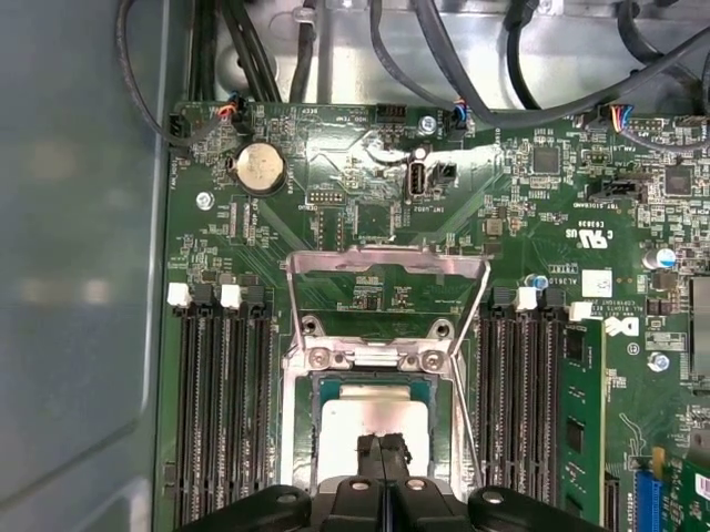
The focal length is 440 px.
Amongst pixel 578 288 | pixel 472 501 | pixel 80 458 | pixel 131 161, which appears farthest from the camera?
pixel 578 288

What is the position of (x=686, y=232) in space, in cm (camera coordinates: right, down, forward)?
(14.4, -1.7, 18.8)

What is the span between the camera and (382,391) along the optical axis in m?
0.178

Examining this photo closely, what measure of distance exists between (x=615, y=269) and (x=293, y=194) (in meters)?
0.142

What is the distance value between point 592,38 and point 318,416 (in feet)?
0.702

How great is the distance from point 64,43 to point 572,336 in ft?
0.641

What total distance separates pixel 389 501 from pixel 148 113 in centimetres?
15.2

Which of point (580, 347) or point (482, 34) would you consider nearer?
point (580, 347)

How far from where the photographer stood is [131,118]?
16.1 cm

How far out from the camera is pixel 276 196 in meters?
0.188

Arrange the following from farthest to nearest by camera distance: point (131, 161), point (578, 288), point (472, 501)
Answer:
point (578, 288) → point (131, 161) → point (472, 501)

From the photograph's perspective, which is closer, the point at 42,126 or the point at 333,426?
the point at 42,126

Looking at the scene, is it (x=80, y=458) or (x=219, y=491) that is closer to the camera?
(x=80, y=458)

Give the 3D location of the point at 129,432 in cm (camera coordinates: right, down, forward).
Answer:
(-8.5, 6.2, 16.5)

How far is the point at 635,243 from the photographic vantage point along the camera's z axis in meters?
0.188

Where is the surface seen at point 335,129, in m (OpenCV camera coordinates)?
(-0.007, -0.061, 0.190)

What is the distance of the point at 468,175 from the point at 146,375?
0.516ft

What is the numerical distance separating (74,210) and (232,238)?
66 mm

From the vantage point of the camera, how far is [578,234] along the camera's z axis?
0.188 m

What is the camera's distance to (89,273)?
13.8 cm

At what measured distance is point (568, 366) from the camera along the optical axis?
17.4 centimetres

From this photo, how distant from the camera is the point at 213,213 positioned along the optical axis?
0.188m

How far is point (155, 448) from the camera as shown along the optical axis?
182 millimetres
